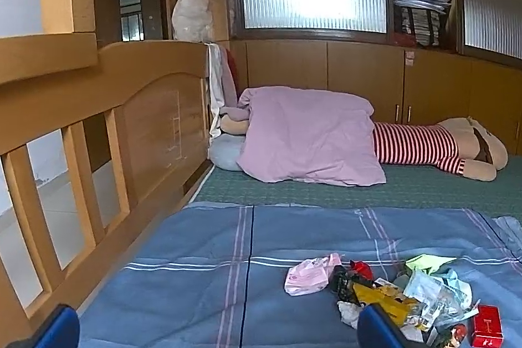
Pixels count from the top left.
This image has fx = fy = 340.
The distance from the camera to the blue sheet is 60.4 cm.
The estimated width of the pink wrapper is 6.3 cm.
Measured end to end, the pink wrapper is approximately 9.1 cm.
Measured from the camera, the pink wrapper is 59.6 cm away.
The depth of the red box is 42.1 cm.
